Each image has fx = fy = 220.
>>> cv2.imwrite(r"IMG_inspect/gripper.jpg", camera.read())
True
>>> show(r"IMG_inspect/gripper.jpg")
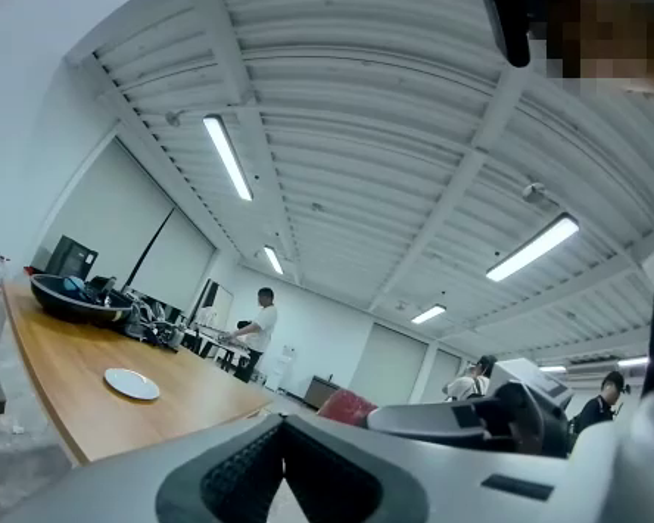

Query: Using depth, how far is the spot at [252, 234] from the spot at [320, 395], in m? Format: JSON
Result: {"result_m": 3.74}
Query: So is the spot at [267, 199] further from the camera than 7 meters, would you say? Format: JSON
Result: {"result": false}
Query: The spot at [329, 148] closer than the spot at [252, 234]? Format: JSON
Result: {"result": true}
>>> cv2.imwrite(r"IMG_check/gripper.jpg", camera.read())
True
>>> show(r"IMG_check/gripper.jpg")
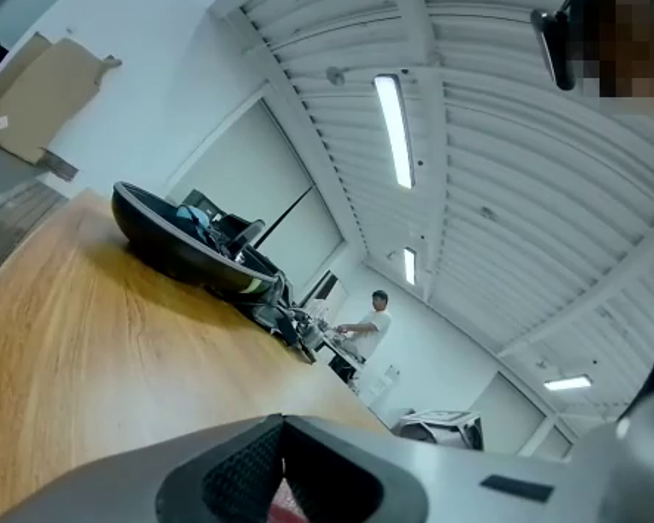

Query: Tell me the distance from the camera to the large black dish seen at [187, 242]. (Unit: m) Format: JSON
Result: {"result_m": 0.32}
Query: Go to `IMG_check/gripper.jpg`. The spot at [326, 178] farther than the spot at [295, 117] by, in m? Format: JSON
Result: {"result_m": 0.98}
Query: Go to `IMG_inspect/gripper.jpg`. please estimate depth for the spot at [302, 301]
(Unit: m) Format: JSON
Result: {"result_m": 5.04}
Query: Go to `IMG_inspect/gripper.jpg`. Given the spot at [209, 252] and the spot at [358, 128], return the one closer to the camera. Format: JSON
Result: {"result": "spot at [358, 128]"}
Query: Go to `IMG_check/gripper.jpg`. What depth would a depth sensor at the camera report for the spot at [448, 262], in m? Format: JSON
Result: {"result_m": 3.56}
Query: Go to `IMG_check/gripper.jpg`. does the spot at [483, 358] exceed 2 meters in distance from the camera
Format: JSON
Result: {"result": true}
